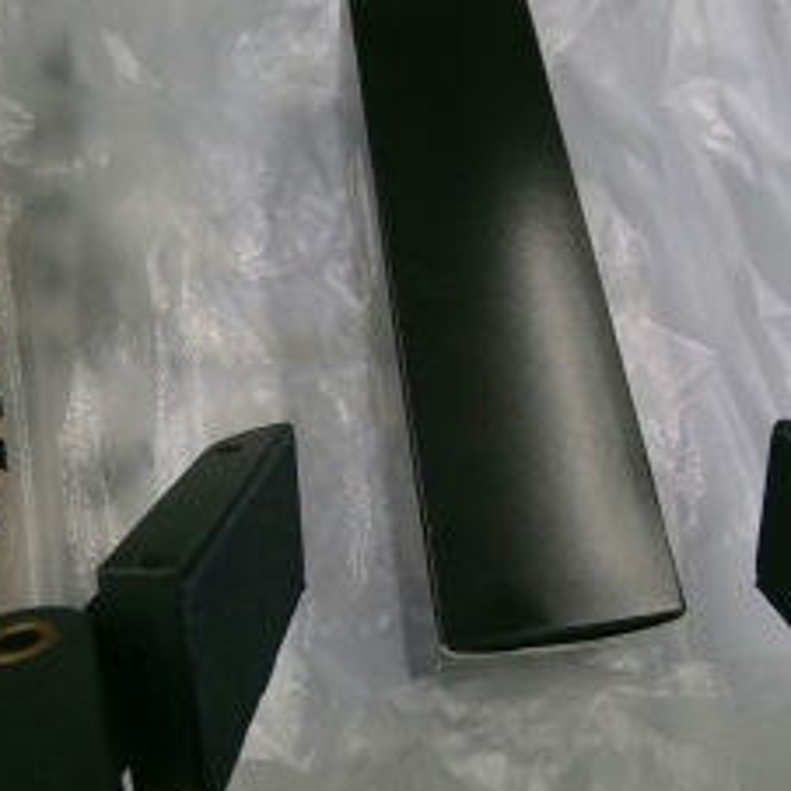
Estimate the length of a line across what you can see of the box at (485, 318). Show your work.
Real size ≈ 4.5 cm
Opposite edges: (397, 331), (602, 302)
Size in the image = sqrt((602 - 397)^2 + (331 - 302)^2) = 207 px
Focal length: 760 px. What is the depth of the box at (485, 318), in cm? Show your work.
Distance = focal length * real size / size in the image = 760 * 4.5 / 207 = 16.5 cm
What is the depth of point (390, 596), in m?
0.18
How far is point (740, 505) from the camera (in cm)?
18.6
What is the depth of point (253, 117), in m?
0.23
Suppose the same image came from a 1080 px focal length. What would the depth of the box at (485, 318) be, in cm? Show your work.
Distance = focal length * real size / size in the image = 1080 * 4.5 / 207 = 23.5 cm
